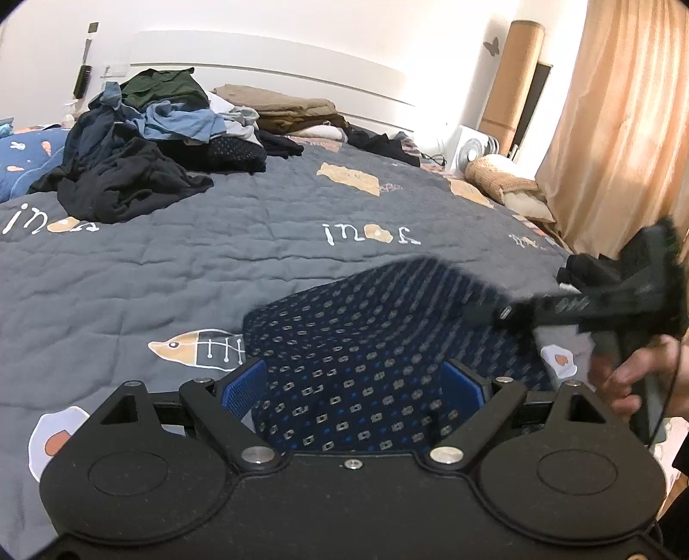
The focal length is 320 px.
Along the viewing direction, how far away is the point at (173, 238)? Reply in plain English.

The range from the camera to the point at (173, 238) is 15.5 inches.

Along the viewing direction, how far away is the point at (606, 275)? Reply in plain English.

The range from the camera to the point at (606, 275) is 22.0 inches.

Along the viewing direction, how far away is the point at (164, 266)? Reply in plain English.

The range from the camera to the point at (164, 266) is 13.4 inches.

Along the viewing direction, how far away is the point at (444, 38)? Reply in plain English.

The range from the camera to the point at (444, 38) is 62.0 inches.

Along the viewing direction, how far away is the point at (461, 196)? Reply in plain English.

The range from the camera to the point at (461, 196) is 44.1 inches.

